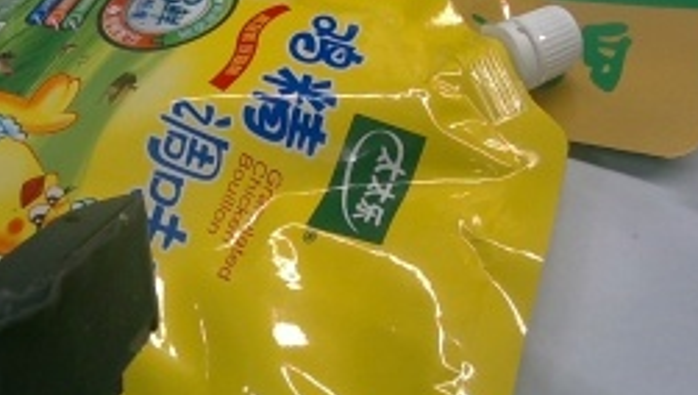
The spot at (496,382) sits 12.1 cm from the camera.
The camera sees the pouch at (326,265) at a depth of 13.6 cm.
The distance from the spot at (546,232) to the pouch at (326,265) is 5.1 cm.
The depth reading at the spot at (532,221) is 13.9 cm.
